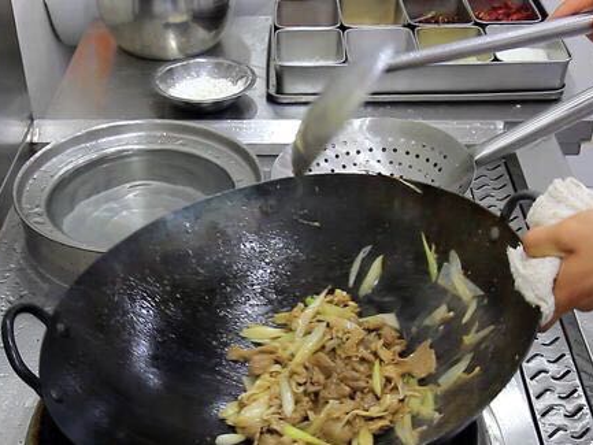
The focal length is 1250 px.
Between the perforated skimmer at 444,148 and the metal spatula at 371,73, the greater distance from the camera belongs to the perforated skimmer.
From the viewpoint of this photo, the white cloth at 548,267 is 101.4 cm away.
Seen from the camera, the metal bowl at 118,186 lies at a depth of 134.4 cm.
